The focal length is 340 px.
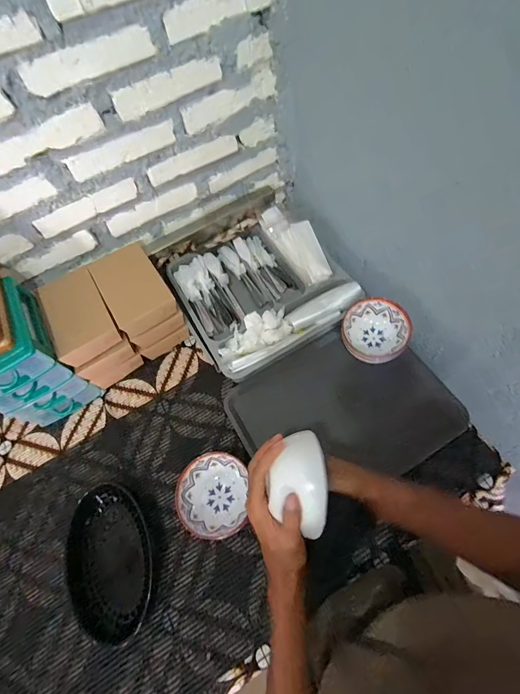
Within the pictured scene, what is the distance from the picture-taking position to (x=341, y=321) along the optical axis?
642mm

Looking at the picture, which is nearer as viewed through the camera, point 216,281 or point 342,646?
point 342,646

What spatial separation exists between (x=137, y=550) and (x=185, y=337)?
1.314 ft

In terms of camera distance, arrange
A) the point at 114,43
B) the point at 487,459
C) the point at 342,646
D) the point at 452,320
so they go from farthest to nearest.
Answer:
the point at 452,320, the point at 487,459, the point at 114,43, the point at 342,646

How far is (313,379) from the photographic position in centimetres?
64.3

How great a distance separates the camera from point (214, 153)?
676mm

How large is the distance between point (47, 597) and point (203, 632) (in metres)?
0.26

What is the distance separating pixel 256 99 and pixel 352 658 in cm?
84.7

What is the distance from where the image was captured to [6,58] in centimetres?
43.8

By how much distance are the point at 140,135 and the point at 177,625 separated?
791 mm

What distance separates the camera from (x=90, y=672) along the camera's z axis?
503 mm

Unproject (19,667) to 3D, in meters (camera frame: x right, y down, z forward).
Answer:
(-0.360, 0.478, 0.521)

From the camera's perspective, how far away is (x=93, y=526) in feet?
1.85

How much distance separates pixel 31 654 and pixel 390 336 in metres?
0.78

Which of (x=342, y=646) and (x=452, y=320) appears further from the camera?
(x=452, y=320)

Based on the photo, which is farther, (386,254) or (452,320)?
(386,254)

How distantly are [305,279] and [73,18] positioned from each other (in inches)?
20.80

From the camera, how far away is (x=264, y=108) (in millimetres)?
655

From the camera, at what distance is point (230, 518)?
0.55m

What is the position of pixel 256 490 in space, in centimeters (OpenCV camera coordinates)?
(-0.3, 16.5, 39.3)

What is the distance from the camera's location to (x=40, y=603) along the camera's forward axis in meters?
0.55

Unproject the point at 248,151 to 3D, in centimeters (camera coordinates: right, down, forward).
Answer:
(-2.4, -41.7, 71.1)

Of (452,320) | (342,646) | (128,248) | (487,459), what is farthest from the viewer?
(128,248)
